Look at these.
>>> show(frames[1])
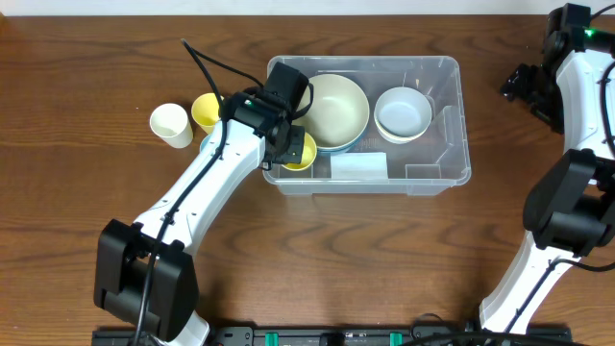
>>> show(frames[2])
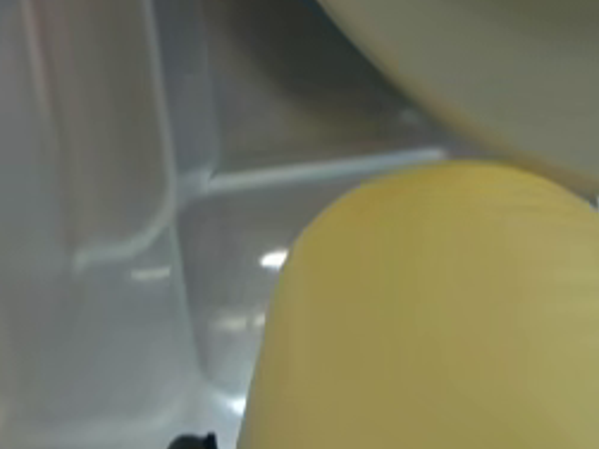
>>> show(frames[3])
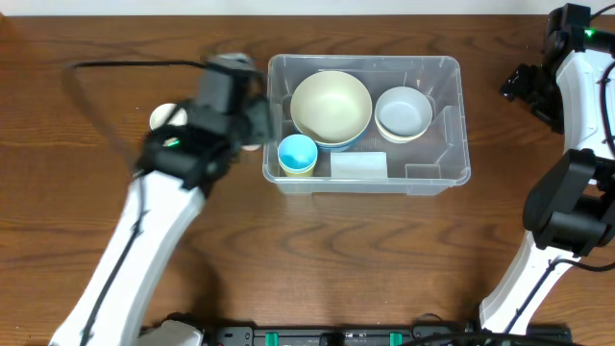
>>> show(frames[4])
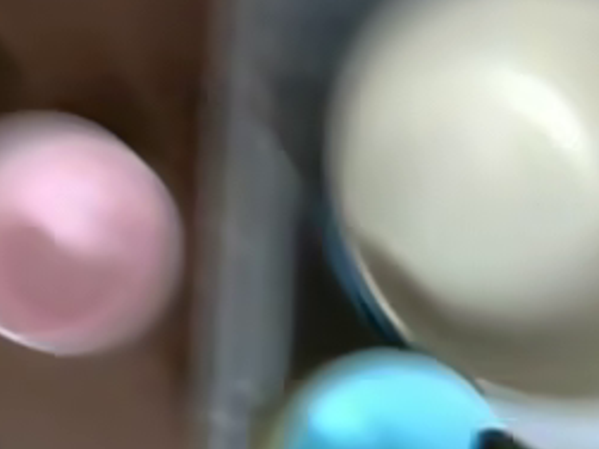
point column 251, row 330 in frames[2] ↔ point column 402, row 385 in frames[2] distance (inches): 5.8
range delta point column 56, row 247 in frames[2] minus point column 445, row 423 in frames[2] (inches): 5.3
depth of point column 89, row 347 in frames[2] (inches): 8.4
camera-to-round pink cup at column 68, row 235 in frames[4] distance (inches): 11.7
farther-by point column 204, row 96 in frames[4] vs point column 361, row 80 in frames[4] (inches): 3.7
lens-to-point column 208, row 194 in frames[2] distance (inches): 8.3
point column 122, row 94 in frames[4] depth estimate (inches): 14.1
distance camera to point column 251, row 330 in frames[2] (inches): 8.7
